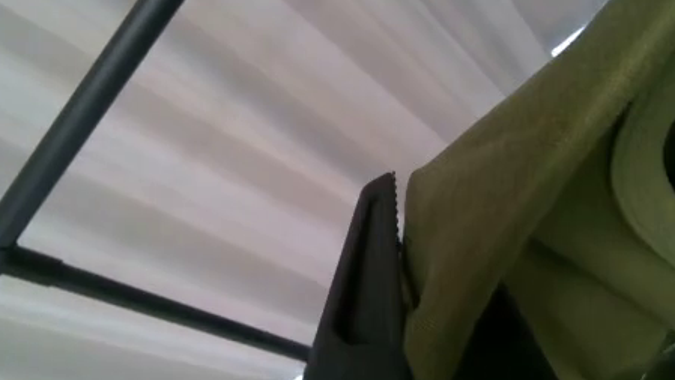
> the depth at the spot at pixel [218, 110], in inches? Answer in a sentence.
The spot at pixel [218, 110] lies at roughly 40.5in from the camera.
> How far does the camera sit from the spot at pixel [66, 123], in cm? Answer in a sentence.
The camera sees the spot at pixel [66, 123] at a depth of 36.4cm.
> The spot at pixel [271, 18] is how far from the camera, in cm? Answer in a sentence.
The spot at pixel [271, 18] sits 98.9cm from the camera.
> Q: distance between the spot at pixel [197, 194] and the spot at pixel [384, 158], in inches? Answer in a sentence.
Between the spot at pixel [197, 194] and the spot at pixel [384, 158], the distance is 18.7in.
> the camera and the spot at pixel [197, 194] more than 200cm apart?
No
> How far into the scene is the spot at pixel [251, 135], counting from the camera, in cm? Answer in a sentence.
The camera is separated from the spot at pixel [251, 135] by 108.7cm.
